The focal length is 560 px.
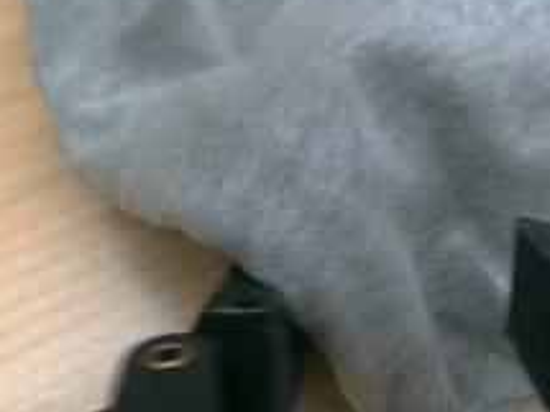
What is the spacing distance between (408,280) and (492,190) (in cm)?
3.1

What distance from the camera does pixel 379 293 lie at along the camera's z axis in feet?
0.297

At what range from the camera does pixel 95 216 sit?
166mm

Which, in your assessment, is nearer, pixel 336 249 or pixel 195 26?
pixel 336 249

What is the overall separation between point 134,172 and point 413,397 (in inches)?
2.58

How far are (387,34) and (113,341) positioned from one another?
0.101 m

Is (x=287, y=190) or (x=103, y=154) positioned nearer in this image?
(x=287, y=190)

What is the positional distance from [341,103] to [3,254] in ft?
0.362

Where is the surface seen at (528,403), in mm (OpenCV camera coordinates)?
(56, 44, 115)

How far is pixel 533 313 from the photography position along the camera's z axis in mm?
84

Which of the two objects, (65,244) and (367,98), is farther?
(65,244)

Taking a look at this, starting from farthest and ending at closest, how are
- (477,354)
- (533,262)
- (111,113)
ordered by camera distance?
(111,113) → (477,354) → (533,262)

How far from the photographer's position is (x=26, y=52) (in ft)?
0.656

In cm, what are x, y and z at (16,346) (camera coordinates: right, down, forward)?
(-6.3, 3.5, 14.7)

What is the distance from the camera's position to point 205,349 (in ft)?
0.238

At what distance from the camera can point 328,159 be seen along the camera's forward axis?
0.302 feet

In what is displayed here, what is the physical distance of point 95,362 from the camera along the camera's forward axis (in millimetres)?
144

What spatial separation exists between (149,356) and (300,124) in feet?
0.145

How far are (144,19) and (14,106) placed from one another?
0.050 m

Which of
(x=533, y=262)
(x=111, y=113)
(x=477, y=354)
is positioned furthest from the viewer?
(x=111, y=113)

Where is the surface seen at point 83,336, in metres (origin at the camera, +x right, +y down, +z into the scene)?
(-0.048, 0.033, 0.147)

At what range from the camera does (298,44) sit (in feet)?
0.340

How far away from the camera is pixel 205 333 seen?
80mm
